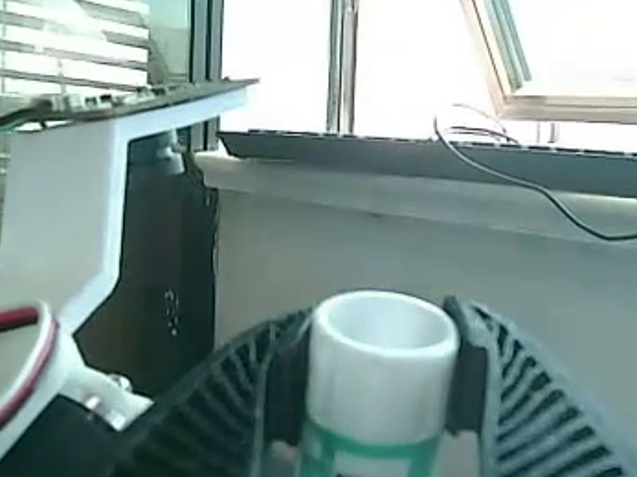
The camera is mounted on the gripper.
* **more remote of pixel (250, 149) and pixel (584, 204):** pixel (250, 149)
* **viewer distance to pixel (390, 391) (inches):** 4.2
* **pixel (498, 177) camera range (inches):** 20.3
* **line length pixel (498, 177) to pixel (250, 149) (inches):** 9.4
